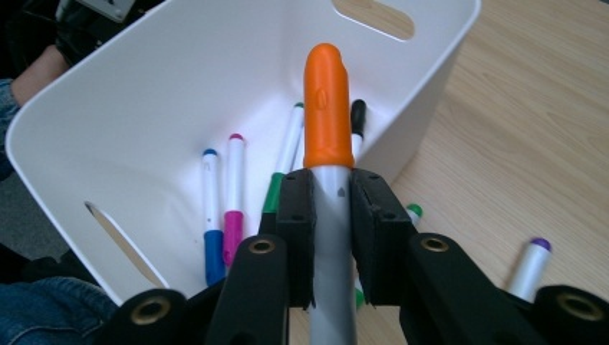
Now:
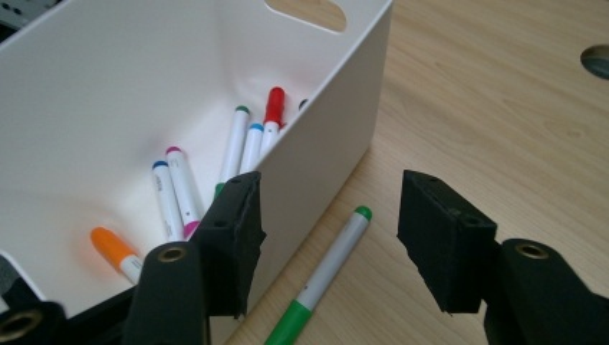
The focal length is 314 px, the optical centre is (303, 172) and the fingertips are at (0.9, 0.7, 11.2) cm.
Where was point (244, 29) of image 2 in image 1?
[310, 30]
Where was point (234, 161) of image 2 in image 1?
[291, 152]
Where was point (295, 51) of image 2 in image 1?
[356, 53]
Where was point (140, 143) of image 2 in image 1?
[200, 130]
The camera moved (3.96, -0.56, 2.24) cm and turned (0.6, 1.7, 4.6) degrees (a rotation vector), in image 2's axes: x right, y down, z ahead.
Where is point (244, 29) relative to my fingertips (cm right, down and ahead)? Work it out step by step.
Same point in image 1: (310, 30)
Lens distortion: small
With the camera's turn undone = (310, 30) rotated by (-0.6, -1.7, -4.6) degrees = (289, 34)
Shift in x = 289 - 244 = 45 px
Pixels from centre = 289 - 303 = -14 px
Depth = (focal length · move right - pixels from centre · move ahead) / shift = (314 · 3.96 - (-14) · 2.24) / 45 = (1243.44 - (-31.36)) / 45 = 1274.8 / 45 = 28.3 cm
Right of the camera = (x - centre x) · depth / focal length = (244 - 303) · 28.3 / 314 = -5.3 cm
Down from the camera = (y - centre y) · depth / focal length = (29 - 172) · 28.3 / 314 = -12.9 cm
Offset = (right, down, depth) - fingertips = (-5.3, -12.9, 28.3) - (0.9, 0.7, 11.2) = (-6.2, -13.6, 17.1) cm
Between the fingers? no
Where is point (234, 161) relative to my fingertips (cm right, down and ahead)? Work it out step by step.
Same point in image 1: (291, 152)
Lens distortion: small
With the camera's turn undone = (291, 152) rotated by (-0.6, -1.7, -4.6) degrees = (280, 157)
Shift in x = 280 - 234 = 46 px
Pixels from centre = 280 - 303 = -23 px
Depth = (focal length · move right - pixels from centre · move ahead) / shift = (314 · 3.96 - (-23) · 2.24) / 46 = (1243.44 - (-51.52)) / 46 = 1294.96 / 46 = 28.2 cm
Right of the camera = (x - centre x) · depth / focal length = (234 - 303) · 28.2 / 314 = -6.2 cm
Down from the camera = (y - centre y) · depth / focal length = (161 - 172) · 28.2 / 314 = -1.0 cm
Offset = (right, down, depth) - fingertips = (-6.2, -1.0, 28.2) - (0.9, 0.7, 11.2) = (-7.1, -1.7, 17.0) cm
Between the fingers? no
